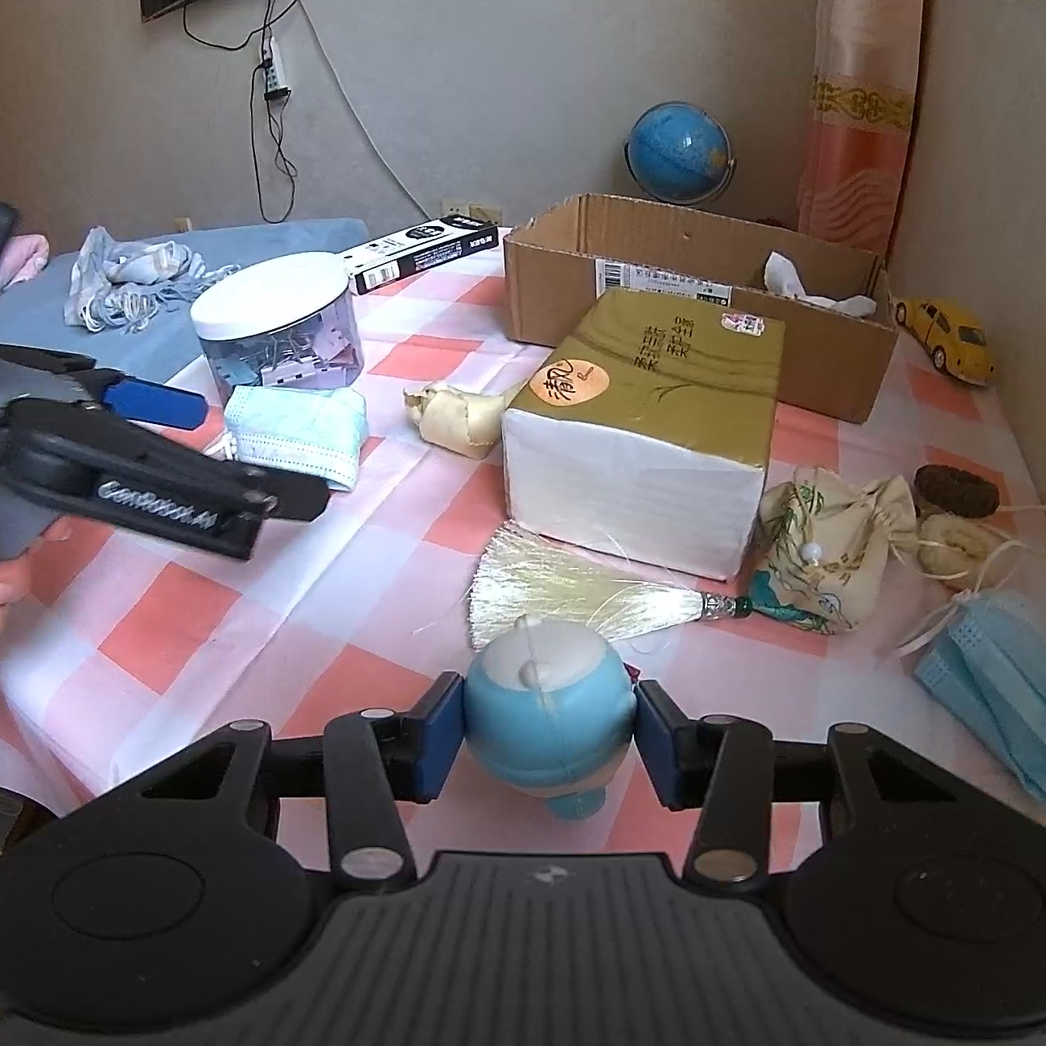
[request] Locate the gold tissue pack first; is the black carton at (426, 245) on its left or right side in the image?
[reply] left
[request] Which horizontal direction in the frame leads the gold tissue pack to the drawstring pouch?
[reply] right
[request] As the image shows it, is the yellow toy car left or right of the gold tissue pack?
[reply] right
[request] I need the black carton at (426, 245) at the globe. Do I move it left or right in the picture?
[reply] right
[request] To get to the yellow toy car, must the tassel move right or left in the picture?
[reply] right
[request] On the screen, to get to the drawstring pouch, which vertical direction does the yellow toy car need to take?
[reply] down
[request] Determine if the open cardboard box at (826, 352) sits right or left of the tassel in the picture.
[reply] right
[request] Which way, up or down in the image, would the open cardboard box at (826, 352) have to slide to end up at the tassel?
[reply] down
